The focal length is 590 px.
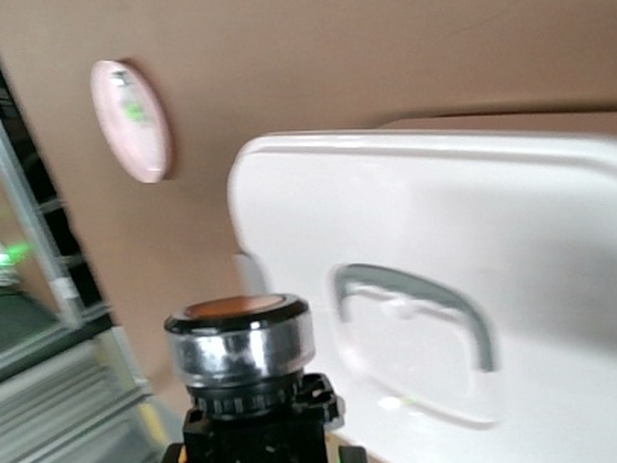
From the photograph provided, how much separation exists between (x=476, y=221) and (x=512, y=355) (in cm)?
7.0

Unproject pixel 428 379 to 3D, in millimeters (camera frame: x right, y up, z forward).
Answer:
(71, -87, 341)

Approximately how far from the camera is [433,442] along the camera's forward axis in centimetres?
36.1

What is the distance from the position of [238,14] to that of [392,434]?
428 millimetres

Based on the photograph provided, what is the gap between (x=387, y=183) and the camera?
0.30 meters

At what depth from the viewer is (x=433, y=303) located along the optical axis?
31.2 cm

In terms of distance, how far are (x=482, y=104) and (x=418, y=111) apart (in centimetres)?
6.0

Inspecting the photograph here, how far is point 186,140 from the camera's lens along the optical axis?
2.608 feet

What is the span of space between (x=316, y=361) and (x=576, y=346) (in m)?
0.22

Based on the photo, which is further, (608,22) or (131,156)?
(131,156)

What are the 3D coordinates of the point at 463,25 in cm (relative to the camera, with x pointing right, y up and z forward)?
(10.6, 14.1, 41.1)

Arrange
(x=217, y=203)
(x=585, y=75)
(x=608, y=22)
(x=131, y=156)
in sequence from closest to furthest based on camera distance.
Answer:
1. (x=608, y=22)
2. (x=585, y=75)
3. (x=217, y=203)
4. (x=131, y=156)

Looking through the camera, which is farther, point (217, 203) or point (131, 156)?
point (131, 156)

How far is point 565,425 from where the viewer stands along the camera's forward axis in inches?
10.71

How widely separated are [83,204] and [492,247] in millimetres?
1183

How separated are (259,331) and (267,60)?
49.7 centimetres

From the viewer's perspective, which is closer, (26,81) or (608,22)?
(608,22)

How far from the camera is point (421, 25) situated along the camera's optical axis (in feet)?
1.44

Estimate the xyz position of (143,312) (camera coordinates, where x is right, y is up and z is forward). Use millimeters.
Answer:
(-361, -180, 1287)

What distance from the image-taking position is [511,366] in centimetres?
28.6

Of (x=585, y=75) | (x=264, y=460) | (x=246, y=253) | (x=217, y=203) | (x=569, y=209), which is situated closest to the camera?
(x=264, y=460)

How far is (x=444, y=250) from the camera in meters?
0.29

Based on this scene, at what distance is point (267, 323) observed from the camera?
0.448ft
